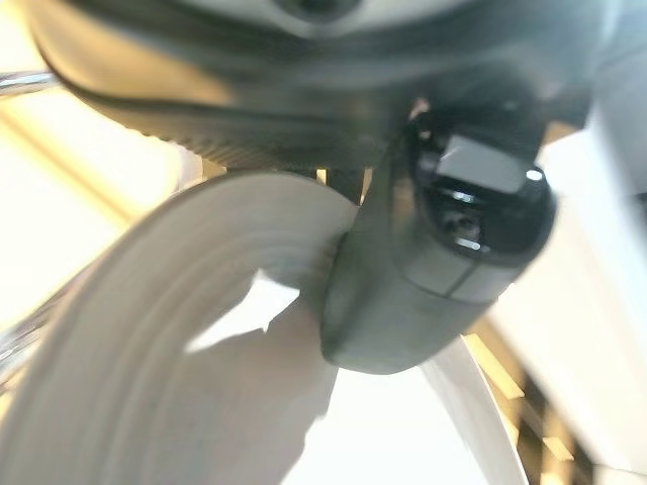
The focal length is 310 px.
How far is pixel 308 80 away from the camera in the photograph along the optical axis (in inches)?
1.95

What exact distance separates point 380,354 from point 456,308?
3.6cm

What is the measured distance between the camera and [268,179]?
0.082 metres

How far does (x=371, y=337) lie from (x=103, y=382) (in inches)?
2.14

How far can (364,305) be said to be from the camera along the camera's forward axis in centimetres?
6.7

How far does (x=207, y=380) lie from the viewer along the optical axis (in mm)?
77

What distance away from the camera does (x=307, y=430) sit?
10.4 centimetres

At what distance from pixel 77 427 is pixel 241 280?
4.3 centimetres

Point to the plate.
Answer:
(183,403)

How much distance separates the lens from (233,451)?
8.4 centimetres

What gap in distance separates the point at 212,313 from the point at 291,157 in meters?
0.044

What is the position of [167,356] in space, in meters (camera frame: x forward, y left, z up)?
(0.068, 0.037, -0.022)

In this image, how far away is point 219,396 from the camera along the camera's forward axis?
0.081m

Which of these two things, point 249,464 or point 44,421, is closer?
point 44,421

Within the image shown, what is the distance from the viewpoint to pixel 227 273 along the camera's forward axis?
0.266ft

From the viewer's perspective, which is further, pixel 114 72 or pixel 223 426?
pixel 223 426

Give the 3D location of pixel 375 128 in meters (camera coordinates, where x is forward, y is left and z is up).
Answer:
(0.061, -0.008, 0.025)
